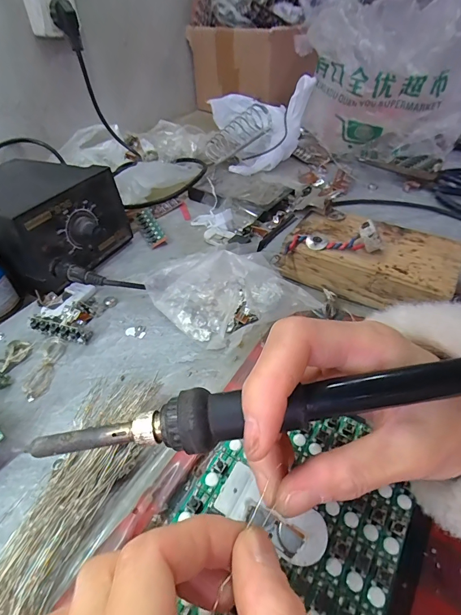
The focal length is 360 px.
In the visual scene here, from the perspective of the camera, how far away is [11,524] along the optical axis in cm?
20.3

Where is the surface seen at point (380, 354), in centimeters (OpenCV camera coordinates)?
(5.6, 1.7, 13.2)

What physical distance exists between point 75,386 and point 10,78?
0.44 metres

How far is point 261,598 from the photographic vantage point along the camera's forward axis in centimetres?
9.7

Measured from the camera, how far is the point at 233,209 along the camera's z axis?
0.43 meters

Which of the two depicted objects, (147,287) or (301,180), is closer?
(147,287)

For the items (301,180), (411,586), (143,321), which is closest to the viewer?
(411,586)

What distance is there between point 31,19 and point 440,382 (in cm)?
58.4

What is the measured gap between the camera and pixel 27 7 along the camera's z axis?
43.0cm

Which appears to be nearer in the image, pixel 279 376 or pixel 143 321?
pixel 279 376

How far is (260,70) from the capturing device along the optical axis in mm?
622

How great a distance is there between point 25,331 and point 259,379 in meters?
0.26

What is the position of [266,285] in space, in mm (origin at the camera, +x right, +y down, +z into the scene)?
(27, -17, 271)

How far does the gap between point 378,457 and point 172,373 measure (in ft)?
0.56

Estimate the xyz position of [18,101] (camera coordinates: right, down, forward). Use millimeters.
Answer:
(-282, -275, 477)

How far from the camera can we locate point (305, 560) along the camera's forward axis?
154mm

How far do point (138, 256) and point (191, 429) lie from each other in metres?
0.29

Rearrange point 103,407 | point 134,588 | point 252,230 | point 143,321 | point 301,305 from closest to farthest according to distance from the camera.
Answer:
point 134,588 → point 103,407 → point 301,305 → point 143,321 → point 252,230

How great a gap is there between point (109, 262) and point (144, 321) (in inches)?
3.91

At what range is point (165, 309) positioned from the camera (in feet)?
1.03

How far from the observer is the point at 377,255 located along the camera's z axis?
30.7 centimetres

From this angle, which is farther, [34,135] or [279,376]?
[34,135]

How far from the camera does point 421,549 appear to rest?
187 mm
